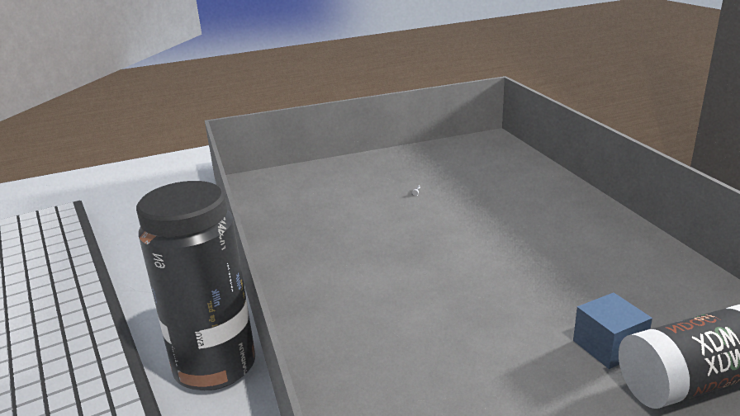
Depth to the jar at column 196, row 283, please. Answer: It's 16.1 in away.
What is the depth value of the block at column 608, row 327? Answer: That's 17.5 in.
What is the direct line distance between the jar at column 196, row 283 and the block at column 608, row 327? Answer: 11.0 in
